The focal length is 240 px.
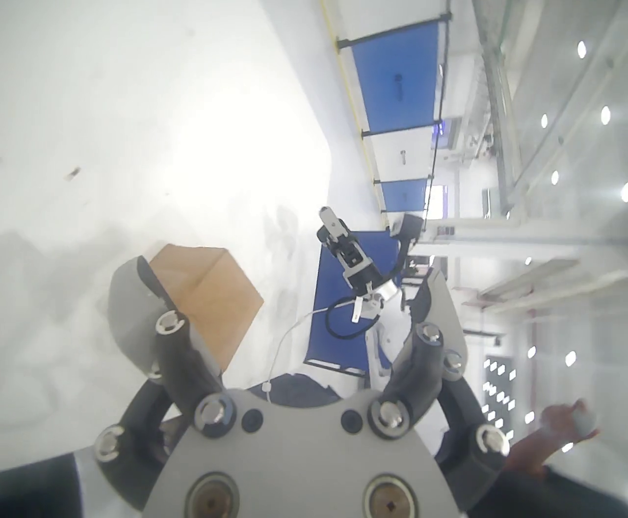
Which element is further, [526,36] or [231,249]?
[526,36]

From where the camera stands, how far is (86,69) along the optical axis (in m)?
0.162

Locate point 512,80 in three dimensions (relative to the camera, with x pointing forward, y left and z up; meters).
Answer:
(4.336, -4.218, 3.634)

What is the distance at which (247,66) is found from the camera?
33.5cm

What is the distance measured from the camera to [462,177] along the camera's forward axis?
239.07 inches

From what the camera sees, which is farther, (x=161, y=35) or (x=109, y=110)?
(x=161, y=35)

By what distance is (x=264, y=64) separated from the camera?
370 millimetres

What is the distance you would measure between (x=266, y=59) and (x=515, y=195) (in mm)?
7061

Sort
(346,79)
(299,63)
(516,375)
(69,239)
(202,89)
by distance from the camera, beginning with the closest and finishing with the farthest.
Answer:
(69,239) → (202,89) → (299,63) → (346,79) → (516,375)

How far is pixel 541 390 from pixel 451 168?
5792 mm

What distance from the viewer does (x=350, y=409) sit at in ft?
0.203

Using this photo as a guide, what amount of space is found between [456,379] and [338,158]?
3.185m

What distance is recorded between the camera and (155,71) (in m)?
0.214

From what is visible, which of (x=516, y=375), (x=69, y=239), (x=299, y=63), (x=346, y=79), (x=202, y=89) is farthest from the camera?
(x=516, y=375)

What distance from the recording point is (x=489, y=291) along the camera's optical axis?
6.361m

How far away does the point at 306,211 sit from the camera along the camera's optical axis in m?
0.549

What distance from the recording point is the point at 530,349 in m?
5.419

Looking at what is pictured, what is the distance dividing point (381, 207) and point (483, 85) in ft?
10.234

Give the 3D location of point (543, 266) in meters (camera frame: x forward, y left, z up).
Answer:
(5.173, -5.593, -0.180)

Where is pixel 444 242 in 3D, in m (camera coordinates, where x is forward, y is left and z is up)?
(5.898, -3.551, 0.429)

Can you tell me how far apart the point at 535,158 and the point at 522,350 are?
448.7 cm

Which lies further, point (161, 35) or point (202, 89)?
point (202, 89)

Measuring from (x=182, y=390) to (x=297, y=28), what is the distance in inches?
103.22
